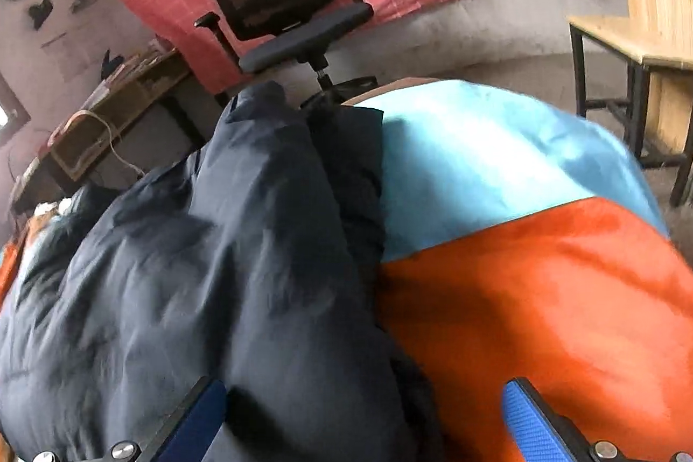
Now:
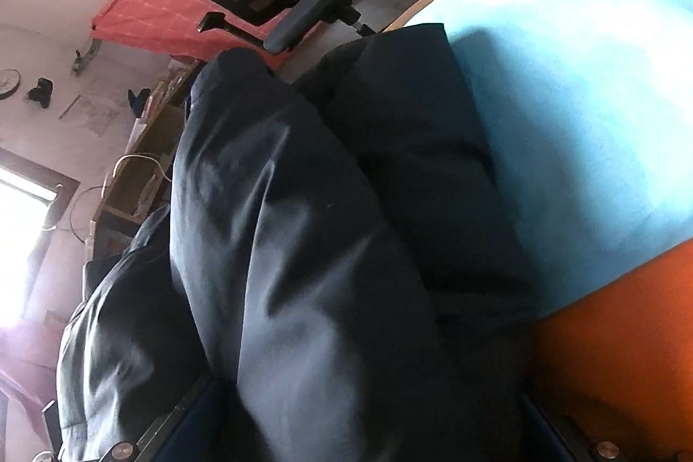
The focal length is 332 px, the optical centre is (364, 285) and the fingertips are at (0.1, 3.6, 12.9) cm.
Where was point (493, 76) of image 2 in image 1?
[398, 147]
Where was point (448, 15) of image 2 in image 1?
[388, 106]
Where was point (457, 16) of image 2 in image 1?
[393, 108]
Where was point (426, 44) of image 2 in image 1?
[370, 121]
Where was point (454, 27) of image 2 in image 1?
[388, 115]
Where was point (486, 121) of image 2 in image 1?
[385, 169]
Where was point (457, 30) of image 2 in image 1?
[389, 116]
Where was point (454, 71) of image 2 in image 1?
[378, 140]
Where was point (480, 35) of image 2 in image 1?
[400, 123]
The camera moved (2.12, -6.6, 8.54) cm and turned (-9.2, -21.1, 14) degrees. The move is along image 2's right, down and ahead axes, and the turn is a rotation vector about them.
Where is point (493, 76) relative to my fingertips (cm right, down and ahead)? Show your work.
In image 1: (398, 147)
Lens distortion: too large to triangulate
Estimated depth ≈ 11.2 cm
Right of the camera ≈ 5.5 cm
Down from the camera ≈ -8.8 cm
Offset = (right, down, depth) - fingertips = (5.5, -8.8, 11.2) - (0.1, 3.6, 12.9) = (5.4, -12.4, -1.7) cm
Between the fingers? no
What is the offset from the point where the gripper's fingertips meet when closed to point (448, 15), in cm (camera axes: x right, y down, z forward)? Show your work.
In image 1: (388, 106)
Lens distortion: too large to triangulate
Estimated depth ≈ 13.4 cm
Right of the camera ≈ 4.7 cm
Down from the camera ≈ -15.0 cm
Offset = (right, down, depth) - fingertips = (4.7, -15.0, 13.4) - (0.1, 3.6, 12.9) = (4.6, -18.6, 0.5) cm
Between the fingers? no
